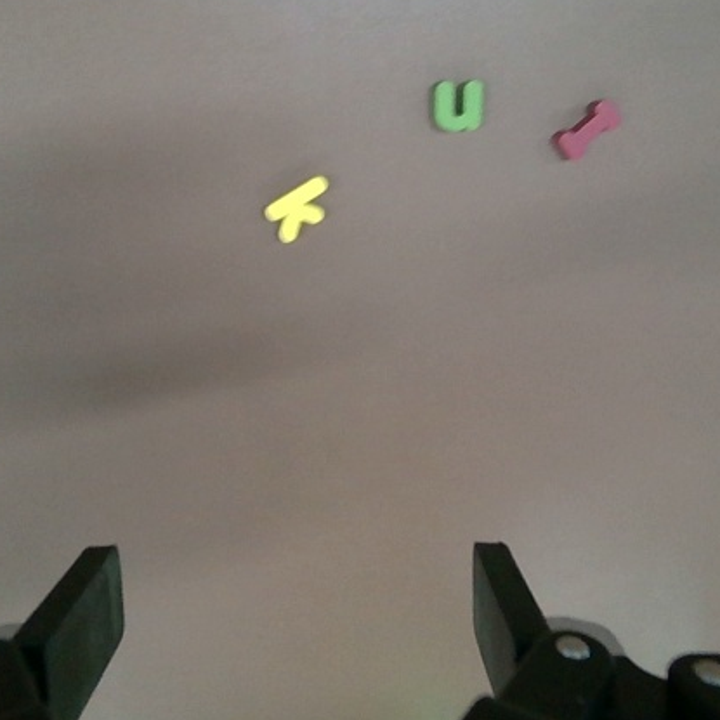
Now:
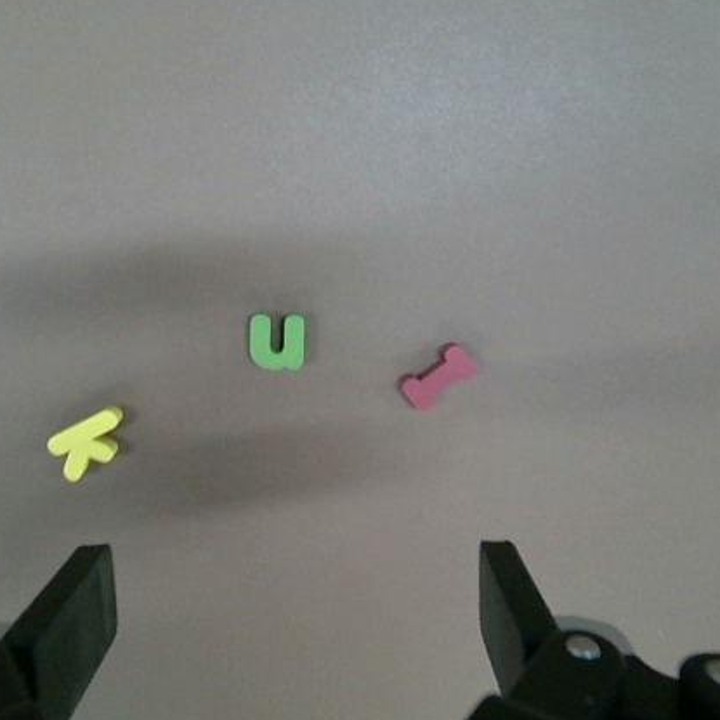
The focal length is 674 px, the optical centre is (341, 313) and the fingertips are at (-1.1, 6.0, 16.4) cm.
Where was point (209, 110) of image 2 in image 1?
out of view
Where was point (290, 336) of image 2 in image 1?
[469, 101]
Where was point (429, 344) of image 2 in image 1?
[581, 101]
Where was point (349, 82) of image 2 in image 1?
out of view
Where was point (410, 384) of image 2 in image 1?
[563, 137]
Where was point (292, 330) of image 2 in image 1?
[470, 96]
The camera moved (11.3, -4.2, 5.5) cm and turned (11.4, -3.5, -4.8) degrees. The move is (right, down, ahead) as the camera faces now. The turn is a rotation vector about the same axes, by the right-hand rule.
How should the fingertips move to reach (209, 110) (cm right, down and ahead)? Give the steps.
Same point in image 1: out of view, so can't triangulate
Depth ≈ 27.6 cm
Right of the camera = (x - centre x) · depth / focal length = (209 - 341) · 27.6 / 674 = -5.4 cm
Down from the camera = (y - centre y) · depth / focal length = (110 - 313) · 27.6 / 674 = -8.3 cm
Offset = (right, down, depth) - fingertips = (-5.4, -8.3, 27.6) - (-1.1, 6.0, 16.4) = (-4.3, -14.3, 11.2) cm
Between the fingers? no
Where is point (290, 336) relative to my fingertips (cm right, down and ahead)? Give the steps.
Same point in image 1: (469, 101)
Lens distortion: small
With the camera's turn undone = (469, 101) rotated by (-11.4, 3.5, 4.8) degrees = (518, 252)
Parallax in x = 518 - 290 = 228 px
Pixels from centre = 518 - 341 = 177 px
Depth = (focal length · move right - pixels from centre · move ahead) / parallax = (674 · 11.3 - 177 · 5.5) / 228 = (7616.2 - 973.5) / 228 = 6642.7 / 228 = 29.1 cm
Right of the camera = (x - centre x) · depth / focal length = (290 - 341) · 29.1 / 674 = -2.2 cm
Down from the camera = (y - centre y) · depth / focal length = (336 - 313) · 29.1 / 674 = 1.0 cm
Offset = (right, down, depth) - fingertips = (-2.2, 1.0, 29.1) - (-1.1, 6.0, 16.4) = (-1.1, -5.0, 12.7) cm
Between the fingers? no
